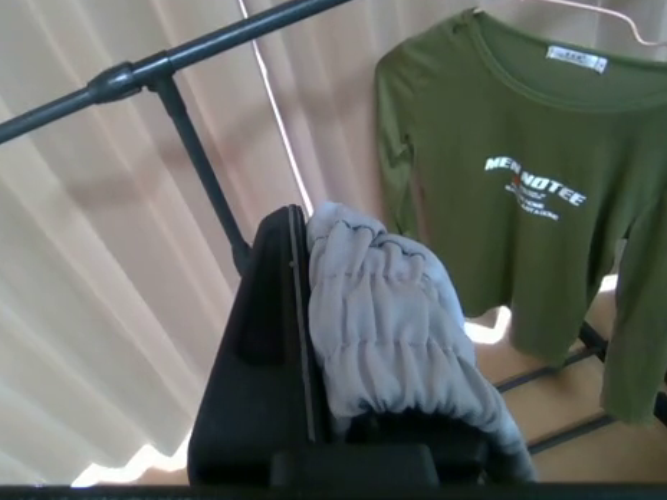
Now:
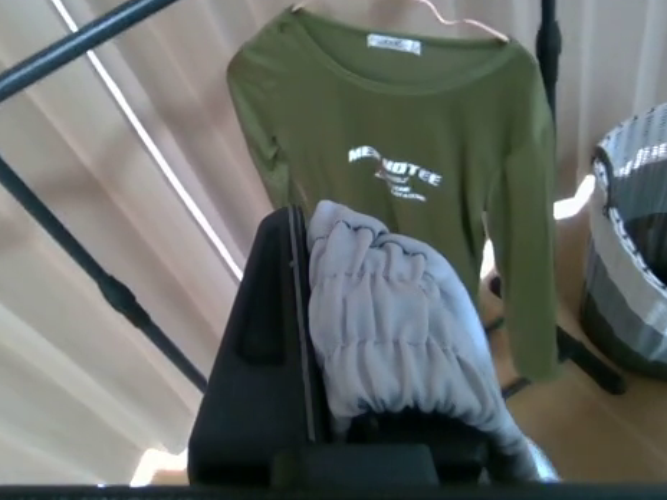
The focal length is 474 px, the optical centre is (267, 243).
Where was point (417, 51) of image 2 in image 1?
[601, 68]
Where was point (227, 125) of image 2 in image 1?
[352, 119]
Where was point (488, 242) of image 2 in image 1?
[614, 271]
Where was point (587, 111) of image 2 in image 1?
out of view
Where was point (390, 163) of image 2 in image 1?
[530, 177]
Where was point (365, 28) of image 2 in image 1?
[548, 39]
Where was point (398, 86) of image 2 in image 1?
[567, 101]
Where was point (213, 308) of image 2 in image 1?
hidden
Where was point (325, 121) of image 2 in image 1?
[472, 126]
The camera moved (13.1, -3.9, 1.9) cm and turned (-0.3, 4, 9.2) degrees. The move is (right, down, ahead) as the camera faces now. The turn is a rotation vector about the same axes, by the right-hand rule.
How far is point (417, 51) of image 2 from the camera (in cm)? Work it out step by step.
In image 1: (601, 68)
Lens distortion: too large to triangulate
Depth ≈ 52.3 cm
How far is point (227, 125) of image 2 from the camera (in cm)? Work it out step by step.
In image 1: (352, 119)
Lens distortion: small
With the camera's turn undone = (352, 119) rotated by (0.3, -4, -9.2) degrees = (298, 108)
Disparity in x = 298 - 227 = 71 px
Pixels from centre = 298 - 267 = 31 px
Depth = (focal length * move right - pixels from centre * move ahead) / disparity = (474 * 13.1 - 31 * 1.9) / 71 = (6209.4 - 58.9) / 71 = 6150.5 / 71 = 86.6 cm
